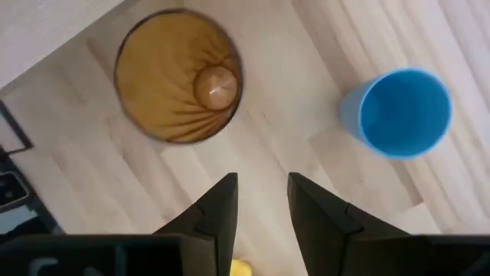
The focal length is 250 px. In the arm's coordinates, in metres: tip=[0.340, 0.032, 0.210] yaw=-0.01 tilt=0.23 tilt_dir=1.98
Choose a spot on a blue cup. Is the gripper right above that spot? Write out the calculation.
Blue cup: pixel (402, 111)
Going straight down, the gripper lands at: (267, 128)
Offset right in the image ≈ 0.148 m
Offset up in the image ≈ 0.025 m
Image right, in the arm's axes = (cos(yaw), sin(yaw)) = (cos(-0.01), sin(-0.01)) = (1.000, -0.010)
Image up, in the arm's axes = (-sin(yaw), cos(yaw)) = (0.010, 1.000)
Move = offset right × image right + offset up × image up = 0.148 × (1.000, -0.010) + 0.025 × (0.010, 1.000) = (0.148, 0.024) m
Goal = tip + move = (0.340, 0.032) + (0.148, 0.024) = (0.488, 0.056) m
Length of the move = √(0.148² + 0.024²) = 0.150 m
Lined up (within 0.02 m)? 0.150 ≥ 0.02, so no
